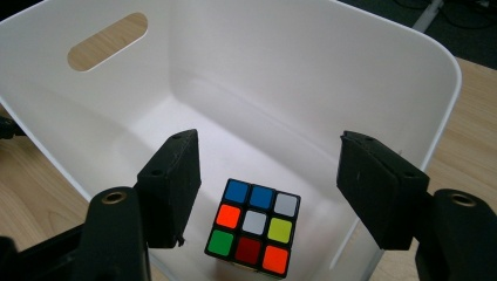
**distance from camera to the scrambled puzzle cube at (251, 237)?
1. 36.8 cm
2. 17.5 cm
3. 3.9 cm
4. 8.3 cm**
2.

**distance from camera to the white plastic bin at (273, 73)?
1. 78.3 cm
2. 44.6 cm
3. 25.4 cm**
3.

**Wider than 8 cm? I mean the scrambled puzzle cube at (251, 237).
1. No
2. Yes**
1.

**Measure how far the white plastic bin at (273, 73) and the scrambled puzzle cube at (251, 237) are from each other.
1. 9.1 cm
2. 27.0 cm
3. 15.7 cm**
3.

